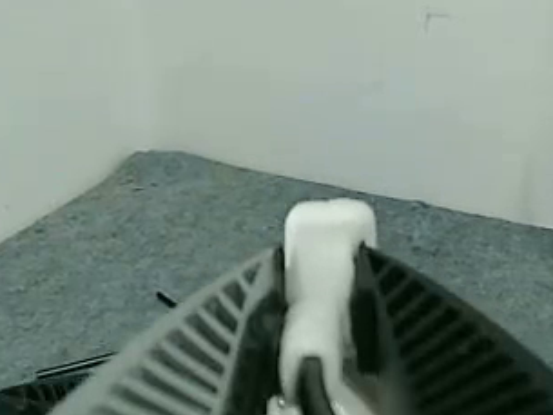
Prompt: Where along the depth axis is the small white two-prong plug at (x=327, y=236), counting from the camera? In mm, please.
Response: 134

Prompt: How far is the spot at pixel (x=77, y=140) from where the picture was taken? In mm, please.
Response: 804

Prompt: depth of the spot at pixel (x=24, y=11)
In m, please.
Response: 0.708

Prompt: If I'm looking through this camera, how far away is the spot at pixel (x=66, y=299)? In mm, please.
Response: 645

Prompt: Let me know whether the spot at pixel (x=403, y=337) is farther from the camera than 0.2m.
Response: no

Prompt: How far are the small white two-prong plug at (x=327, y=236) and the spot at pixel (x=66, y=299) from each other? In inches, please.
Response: 21.3

